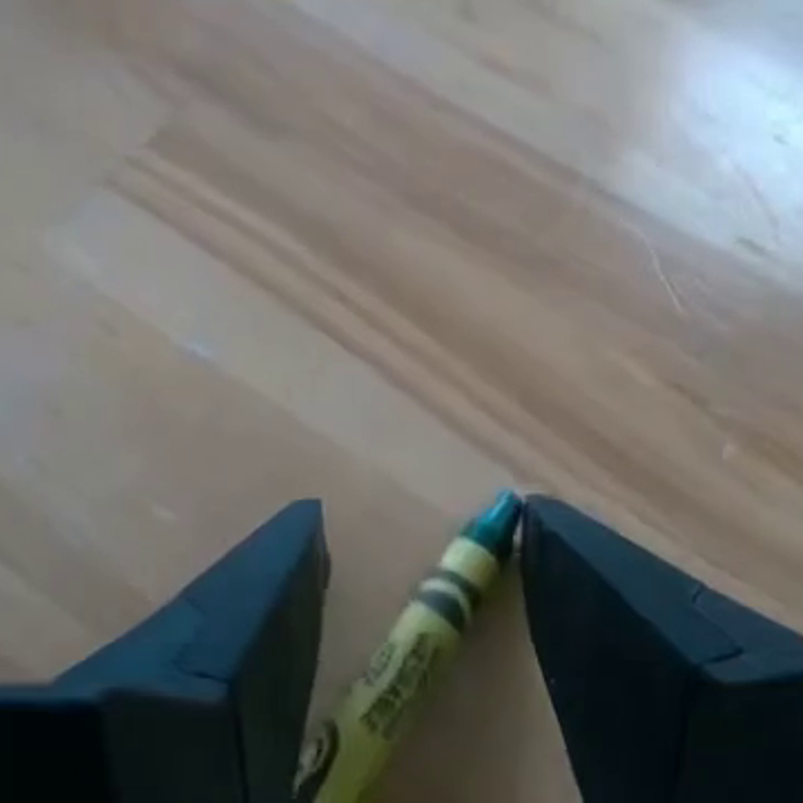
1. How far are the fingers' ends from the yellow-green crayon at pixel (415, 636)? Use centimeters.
approximately 1.8 cm
